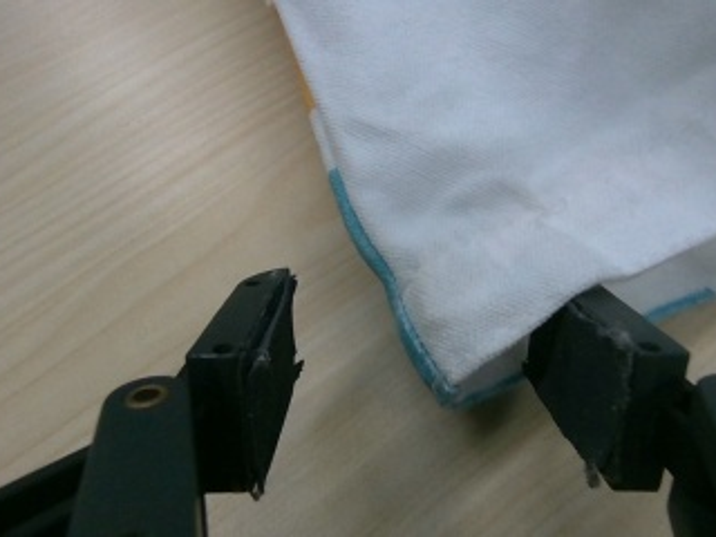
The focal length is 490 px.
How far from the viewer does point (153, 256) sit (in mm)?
158

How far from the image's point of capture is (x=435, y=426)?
115 mm

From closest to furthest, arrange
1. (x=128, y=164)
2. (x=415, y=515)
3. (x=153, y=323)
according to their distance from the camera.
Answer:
(x=415, y=515), (x=153, y=323), (x=128, y=164)

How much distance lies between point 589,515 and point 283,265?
10.0 centimetres

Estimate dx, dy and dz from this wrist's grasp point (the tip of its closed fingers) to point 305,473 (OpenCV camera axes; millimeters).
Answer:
(-26, 41, 3)

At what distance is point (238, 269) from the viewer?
14.8 centimetres

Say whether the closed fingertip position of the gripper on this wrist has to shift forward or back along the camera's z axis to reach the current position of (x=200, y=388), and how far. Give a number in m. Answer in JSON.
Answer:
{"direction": "back", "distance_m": 0.040}

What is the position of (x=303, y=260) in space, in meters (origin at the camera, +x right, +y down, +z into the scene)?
(-0.016, -0.002, 0.145)

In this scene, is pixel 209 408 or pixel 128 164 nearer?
pixel 209 408

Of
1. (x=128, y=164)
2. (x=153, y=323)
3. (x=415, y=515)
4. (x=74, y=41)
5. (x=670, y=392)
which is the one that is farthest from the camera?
(x=74, y=41)

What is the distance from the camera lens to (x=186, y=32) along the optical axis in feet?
0.720

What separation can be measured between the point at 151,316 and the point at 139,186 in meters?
0.055

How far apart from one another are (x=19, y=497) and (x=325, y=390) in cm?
7.1

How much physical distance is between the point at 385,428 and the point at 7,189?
6.77 inches

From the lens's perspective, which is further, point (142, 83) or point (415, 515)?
point (142, 83)

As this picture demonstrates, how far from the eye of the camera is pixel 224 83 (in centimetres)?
19.6

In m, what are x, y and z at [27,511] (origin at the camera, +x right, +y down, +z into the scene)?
(-0.042, 0.031, 0.063)

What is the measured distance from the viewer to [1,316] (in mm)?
157

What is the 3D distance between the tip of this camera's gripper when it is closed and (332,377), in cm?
3.1

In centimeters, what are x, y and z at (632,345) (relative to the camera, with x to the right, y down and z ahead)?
(3.9, 1.1, 6.7)

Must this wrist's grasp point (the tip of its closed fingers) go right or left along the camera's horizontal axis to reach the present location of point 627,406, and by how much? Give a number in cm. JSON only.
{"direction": "right", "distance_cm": 2.4}

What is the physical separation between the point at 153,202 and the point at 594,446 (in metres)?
0.153

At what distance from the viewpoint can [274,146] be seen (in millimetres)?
172

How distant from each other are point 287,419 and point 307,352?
0.018m

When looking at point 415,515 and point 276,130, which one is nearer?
point 415,515

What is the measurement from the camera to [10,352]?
5.89 inches

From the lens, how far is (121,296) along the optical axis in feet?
0.498
